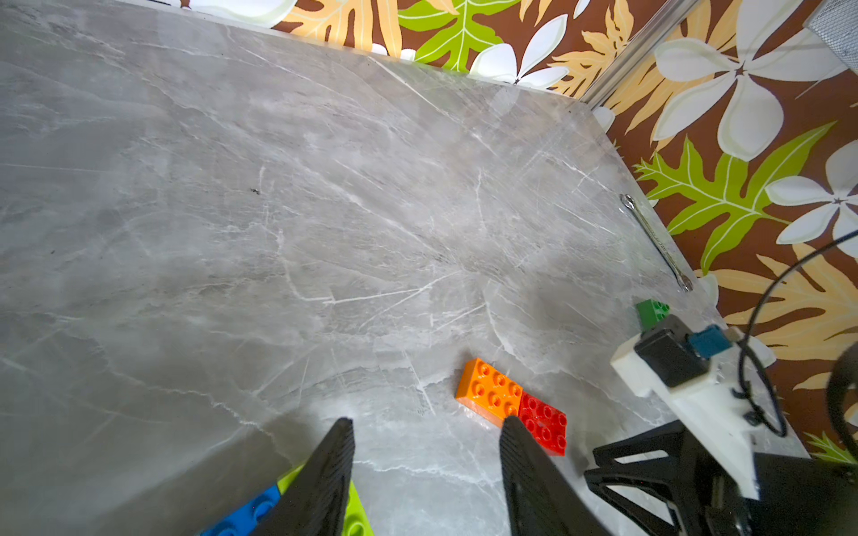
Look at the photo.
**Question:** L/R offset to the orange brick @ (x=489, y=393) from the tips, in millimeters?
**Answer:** For the orange brick @ (x=489, y=393): 50mm to the right.

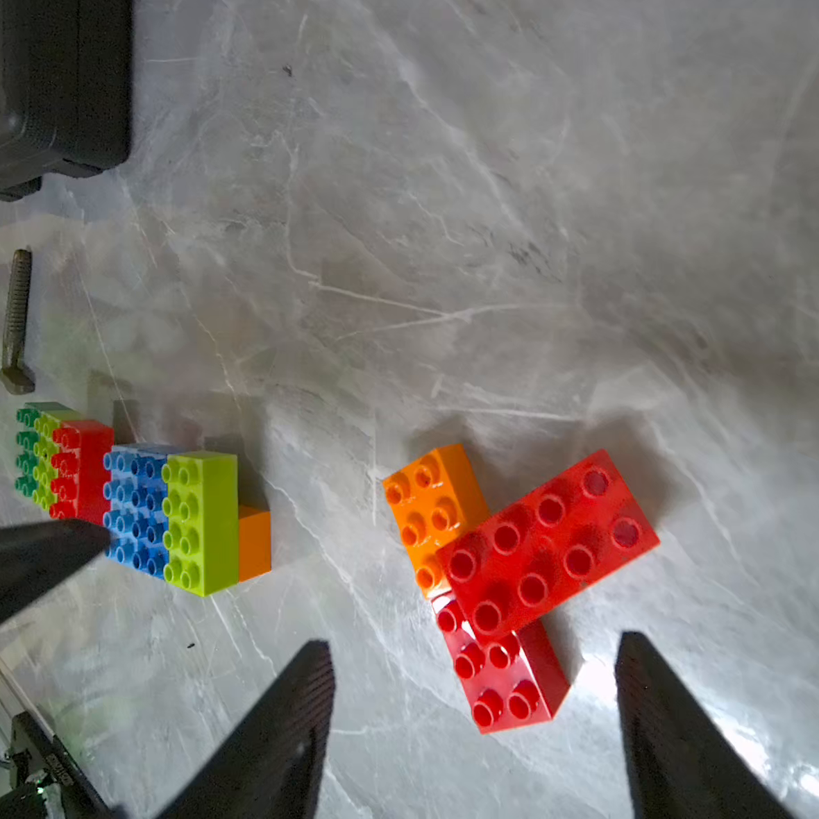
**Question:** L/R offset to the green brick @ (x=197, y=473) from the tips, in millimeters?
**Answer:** For the green brick @ (x=197, y=473): 132mm to the left.

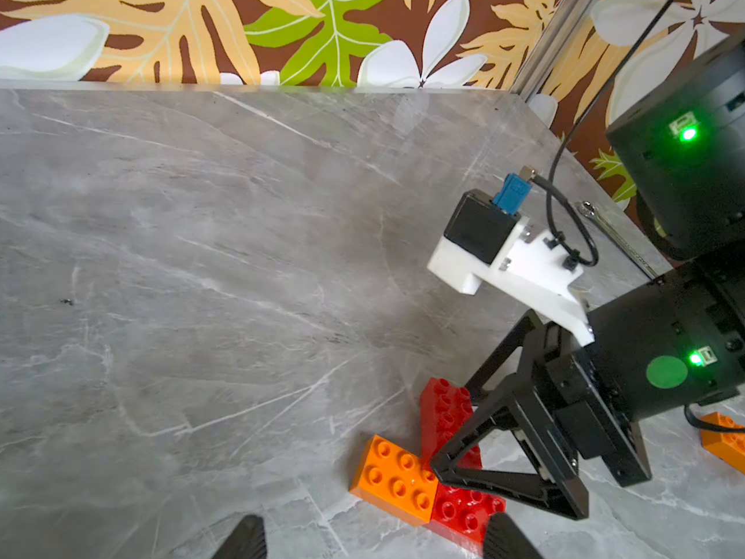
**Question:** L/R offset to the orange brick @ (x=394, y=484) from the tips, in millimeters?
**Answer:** For the orange brick @ (x=394, y=484): 12mm to the right.

